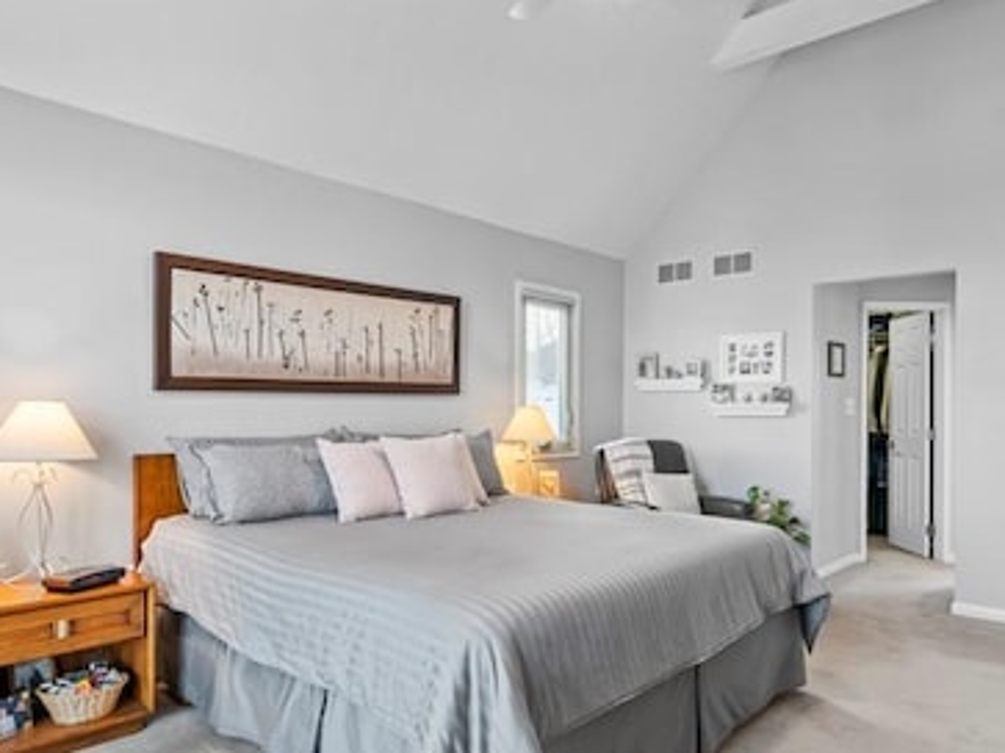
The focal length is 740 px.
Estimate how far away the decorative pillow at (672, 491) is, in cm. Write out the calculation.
Endpoints: (645, 492), (698, 492)
Real size ≈ 36.7 cm
Apparent size = 698 - 645 = 53 px
Distance = focal length · real size / apparent size = 740 · 36.7 / 53 = 512.4 cm
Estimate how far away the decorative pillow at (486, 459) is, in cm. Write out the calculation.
Endpoints: (478, 431), (494, 496)
Real size ≈ 36.9 cm
Apparent size = √((494 - 478)² + (496 - 431)²) = 67 px
Distance = focal length · real size / apparent size = 740 · 36.9 / 67 = 407.6 cm
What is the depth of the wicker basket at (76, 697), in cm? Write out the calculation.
Endpoints: (40, 704), (129, 676)
Real size ≈ 33.1 cm
Apparent size = √((129 - 40)² + (704 - 676)²) = 93 px
Distance = focal length · real size / apparent size = 740 · 33.1 / 93 = 263.4 cm
